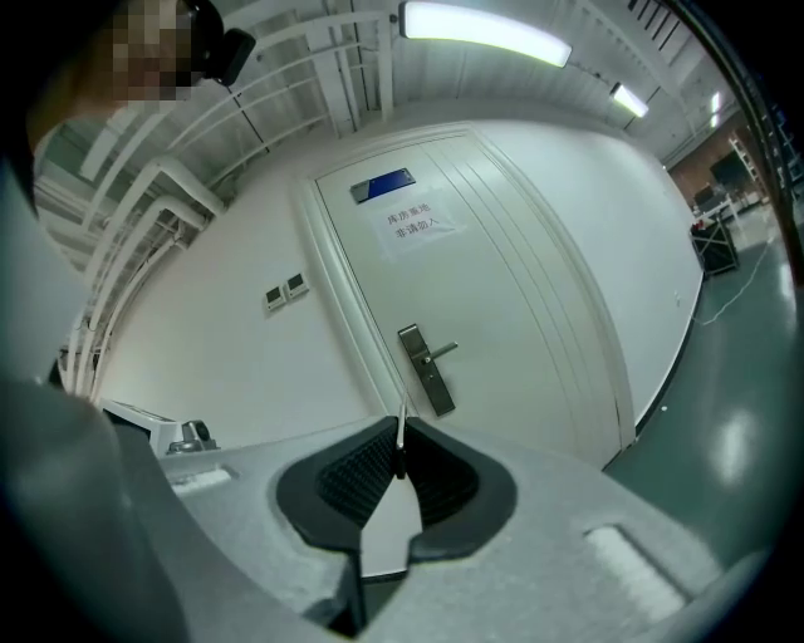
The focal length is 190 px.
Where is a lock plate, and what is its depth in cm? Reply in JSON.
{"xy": [427, 372], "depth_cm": 62.3}
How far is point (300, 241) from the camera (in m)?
0.70
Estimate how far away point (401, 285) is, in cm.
67.2
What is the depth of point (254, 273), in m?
0.69
